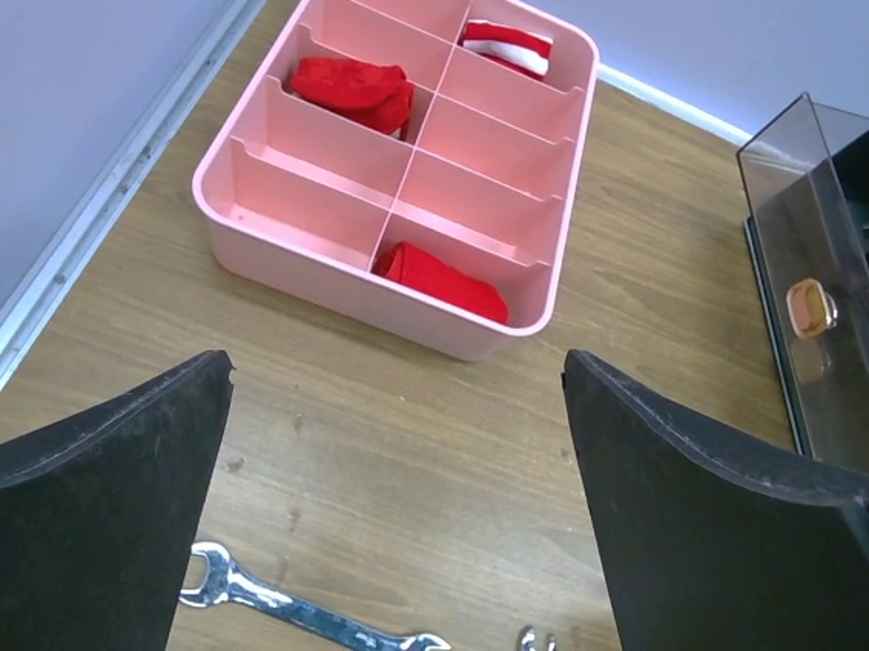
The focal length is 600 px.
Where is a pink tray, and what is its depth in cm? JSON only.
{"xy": [303, 191], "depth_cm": 41.1}
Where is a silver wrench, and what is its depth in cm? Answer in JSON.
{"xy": [227, 582], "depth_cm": 34.4}
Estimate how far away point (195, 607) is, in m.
0.335
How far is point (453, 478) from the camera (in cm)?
40.7
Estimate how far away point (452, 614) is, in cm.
37.0
